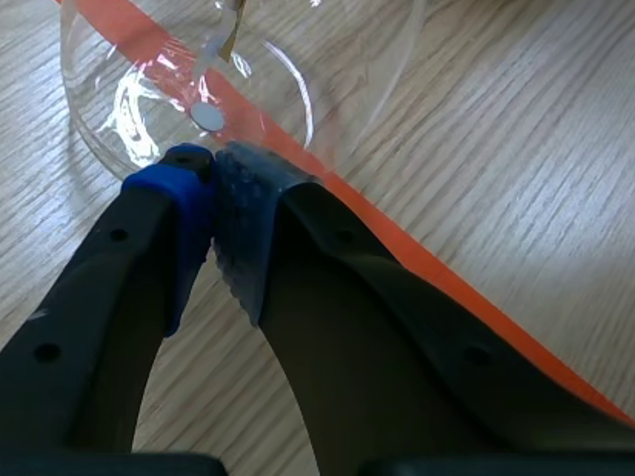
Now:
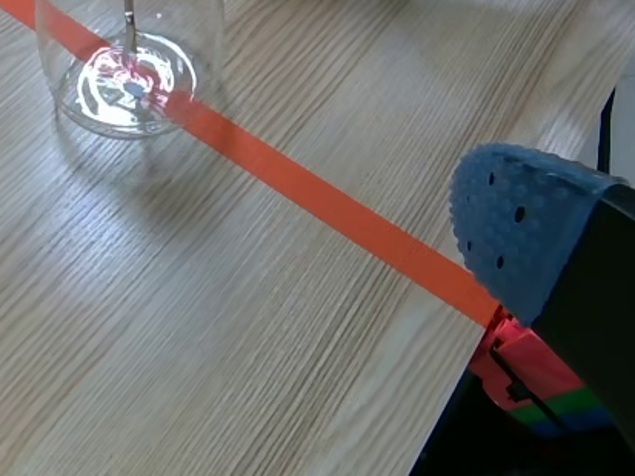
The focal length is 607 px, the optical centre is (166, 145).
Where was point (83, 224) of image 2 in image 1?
hidden
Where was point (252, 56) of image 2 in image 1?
[395, 87]
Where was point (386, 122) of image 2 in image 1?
[613, 231]
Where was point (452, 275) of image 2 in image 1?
out of view
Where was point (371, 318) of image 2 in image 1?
out of view
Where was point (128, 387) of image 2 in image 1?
out of view
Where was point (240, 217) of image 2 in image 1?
hidden
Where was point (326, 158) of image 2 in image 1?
[522, 286]
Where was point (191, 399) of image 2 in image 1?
out of view
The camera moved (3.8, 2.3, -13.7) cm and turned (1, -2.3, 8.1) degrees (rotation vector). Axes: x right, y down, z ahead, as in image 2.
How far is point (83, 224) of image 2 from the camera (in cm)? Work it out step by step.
Same point in image 1: hidden, so can't triangulate
Depth by eye ≈ 29.5 cm
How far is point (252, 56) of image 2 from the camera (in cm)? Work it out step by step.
Same point in image 1: (395, 87)
Lens distortion: small
Corrected for the turn = (395, 87) rotated by (-1, 2.3, -8.1) degrees = (413, 63)
Parallax in x = 413 − 252 = 161 px
Pixels from centre = 413 − 166 = 247 px
Depth = (focal length × move right − pixels from centre × move ahead) ÷ parallax = (607 × 3.8 − 247 × (-13.7)) ÷ 161 = (2306.6 − (-3383.9)) ÷ 161 = 5690.5 ÷ 161 = 35.3 cm
